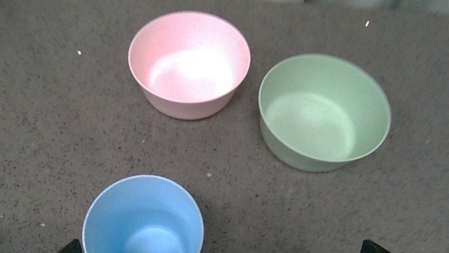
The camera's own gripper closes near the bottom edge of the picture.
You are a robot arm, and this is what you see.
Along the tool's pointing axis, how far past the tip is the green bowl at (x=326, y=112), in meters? 0.259 meters.
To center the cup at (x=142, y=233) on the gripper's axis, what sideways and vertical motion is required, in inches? Left by 1.9 inches; down by 4.7 inches.
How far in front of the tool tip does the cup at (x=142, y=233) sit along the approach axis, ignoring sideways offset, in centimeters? 15.0 centimeters.
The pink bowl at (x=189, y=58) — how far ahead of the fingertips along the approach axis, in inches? 12.5 inches.
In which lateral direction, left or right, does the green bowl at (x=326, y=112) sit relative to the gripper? Right.
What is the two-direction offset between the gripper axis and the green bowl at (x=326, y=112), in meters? Right by 0.136 meters; down by 0.050 meters.
